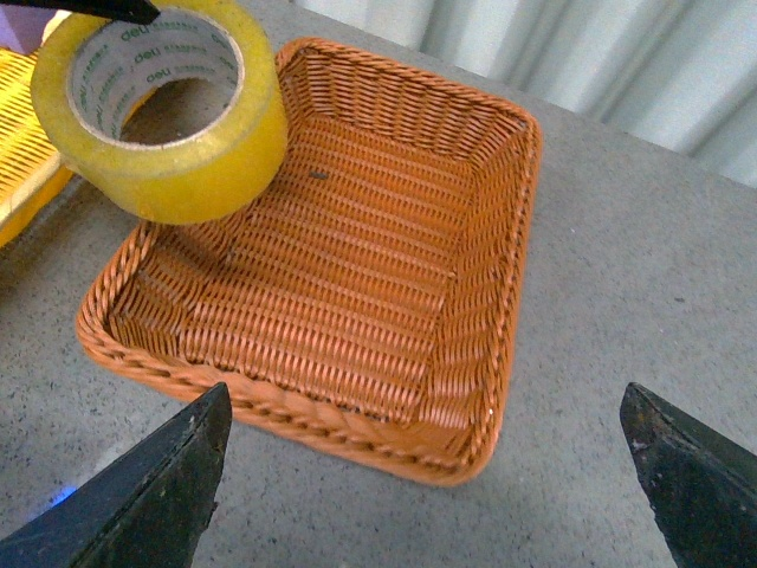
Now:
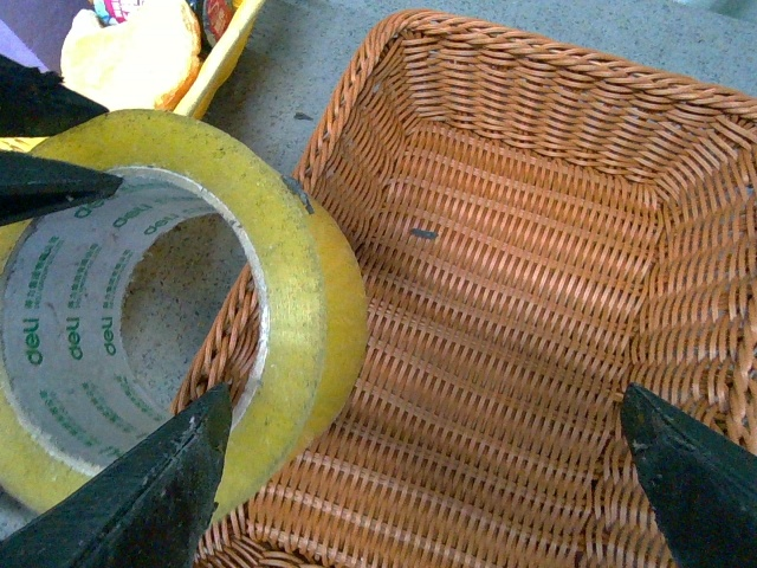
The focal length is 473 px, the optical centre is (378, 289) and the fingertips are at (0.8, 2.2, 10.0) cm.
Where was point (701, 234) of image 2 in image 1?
[494, 182]
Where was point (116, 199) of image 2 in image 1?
[146, 34]
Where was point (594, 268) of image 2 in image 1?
[432, 202]
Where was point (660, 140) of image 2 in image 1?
[469, 130]
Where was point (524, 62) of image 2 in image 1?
[384, 75]
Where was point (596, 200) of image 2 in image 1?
[433, 166]
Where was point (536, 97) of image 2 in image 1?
[393, 99]
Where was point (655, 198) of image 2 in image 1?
[470, 169]
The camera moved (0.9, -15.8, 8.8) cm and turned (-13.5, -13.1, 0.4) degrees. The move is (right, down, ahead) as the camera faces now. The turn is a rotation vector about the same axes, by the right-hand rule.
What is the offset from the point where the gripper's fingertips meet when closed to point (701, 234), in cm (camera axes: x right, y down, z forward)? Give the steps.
Same point in image 1: (494, 182)
Lens distortion: small
Without the rotation = (494, 182) rotated by (13.5, 13.1, -0.4) degrees = (634, 37)
Shift in y = 37 - 234 = -197 px
Pixels from centre = 37 - 289 = -252 px
Depth = (focal length * move down - pixels from centre * move ahead) / shift = (473 * (-15.8) - (-252) * 8.8) / (-197) = (-7473.4 - (-2217.6)) / (-197) = -5255.8 / (-197) = 26.7 cm
Right of the camera ~ 18.5 cm
Down from the camera ~ -3.1 cm
Offset = (right, down, depth) - fingertips = (18.5, -3.1, 26.7) - (0.8, 2.2, 10.0) = (17.7, -5.3, 16.7) cm
Between the fingers? no
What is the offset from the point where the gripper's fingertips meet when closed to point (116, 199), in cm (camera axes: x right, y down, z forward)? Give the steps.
Same point in image 1: (146, 34)
Lens distortion: small
Without the rotation = (146, 34) rotated by (13.5, 13.1, -0.4) degrees = (240, -100)
Shift in y = -100 - 199 = -299 px
Pixels from centre = -100 - 289 = -389 px
Depth = (focal length * move down - pixels from centre * move ahead) / shift = (473 * (-15.8) - (-389) * 8.8) / (-299) = (-7473.4 - (-3423.2)) / (-299) = -4050.2 / (-299) = 13.5 cm
Right of the camera = (x - centre x) * depth / focal length = (116 - 378) * 13.5 / 473 = -7.5 cm
Down from the camera = (y - centre y) * depth / focal length = (199 - 289) * 13.5 / 473 = -2.6 cm
Offset = (right, down, depth) - fingertips = (-7.5, -2.6, 13.5) - (0.8, 2.2, 10.0) = (-8.3, -4.8, 3.5) cm
Between the fingers? no
